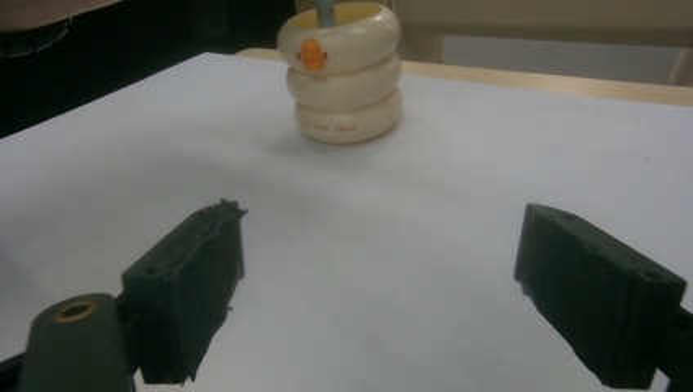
What distance separates the cream holder near x=344, y=74 from the camera, in millimeters? Tell me briefly. Answer: That's 281 millimeters.
What is the distance between the camera and the spot at pixel x=649, y=180, in millimeters? Tell me briefly. Answer: It's 240 millimeters away.
Does the camera see the spot at pixel x=277, y=126 from a shorter distance than the spot at pixel x=468, y=196? Answer: No
How far does the spot at pixel x=474, y=115 lie from the point of view of this shot, in millimeters? Tell me briefly. Answer: It's about 336 millimeters away.
I'd like to know the distance between the spot at pixel x=205, y=337 and the cream holder near x=344, y=74. (Unit: millimeters) Tell me briefly. Answer: Best guess: 244 millimeters.
Depth estimate for the spot at pixel x=255, y=244, please. (Unit: millimeters) Tell me briefly. Answer: 239 millimeters, roughly.
Please report the distance between the lens and the spot at pixel x=23, y=178. (Unit: millimeters) Tell me briefly. Answer: Roughly 345 millimeters from the viewpoint.
